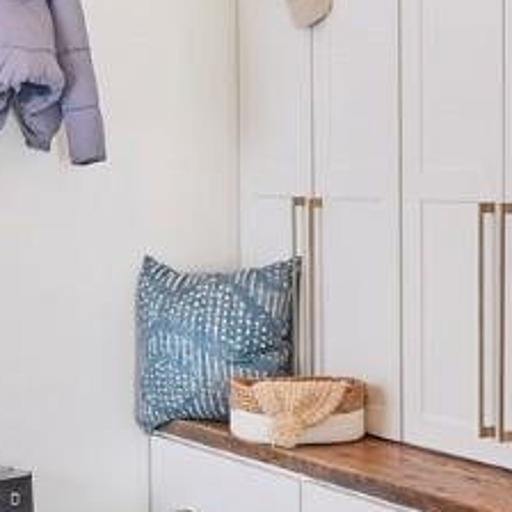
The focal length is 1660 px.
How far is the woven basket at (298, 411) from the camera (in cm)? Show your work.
Endpoints: (228, 414), (367, 411)
True size ≈ 31.8 cm
Size in pixels = √((367 - 228)² + (414 - 411)²) = 139 px
Distance = focal length × true size / size in pixels = 1660 × 31.8 / 139 = 379.8 cm
